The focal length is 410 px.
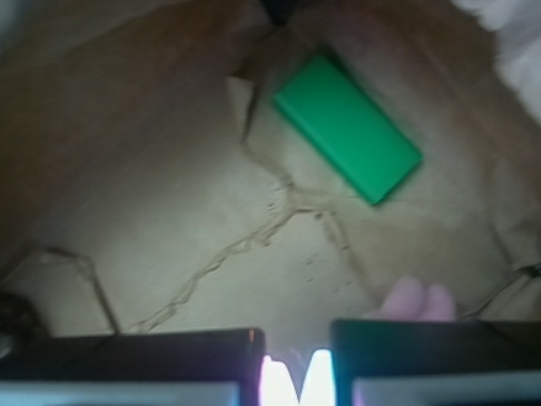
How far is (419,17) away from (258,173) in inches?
3.70

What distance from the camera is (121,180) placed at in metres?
0.20

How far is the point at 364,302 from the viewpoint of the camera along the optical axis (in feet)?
0.60

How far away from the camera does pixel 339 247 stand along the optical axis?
0.19m

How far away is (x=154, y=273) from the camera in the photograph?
193 millimetres

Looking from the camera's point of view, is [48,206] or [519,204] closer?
[519,204]

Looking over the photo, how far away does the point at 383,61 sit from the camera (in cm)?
17.6

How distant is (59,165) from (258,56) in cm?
10.5

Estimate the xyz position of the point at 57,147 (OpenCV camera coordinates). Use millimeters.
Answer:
(-95, -25, 180)

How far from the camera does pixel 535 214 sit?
15.8 cm

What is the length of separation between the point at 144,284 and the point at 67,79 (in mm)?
96

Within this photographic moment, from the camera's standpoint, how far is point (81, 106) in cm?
17.3

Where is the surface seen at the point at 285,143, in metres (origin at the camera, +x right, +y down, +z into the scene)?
(0.007, -0.028, 0.191)

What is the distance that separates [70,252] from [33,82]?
3.35 inches

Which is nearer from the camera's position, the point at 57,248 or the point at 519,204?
the point at 519,204

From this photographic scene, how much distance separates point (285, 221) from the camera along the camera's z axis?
0.19 meters

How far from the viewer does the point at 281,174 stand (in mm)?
192

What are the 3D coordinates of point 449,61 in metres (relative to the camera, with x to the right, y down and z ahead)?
(0.066, -0.053, 0.148)

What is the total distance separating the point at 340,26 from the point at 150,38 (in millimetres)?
82

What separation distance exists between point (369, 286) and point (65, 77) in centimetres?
15.3
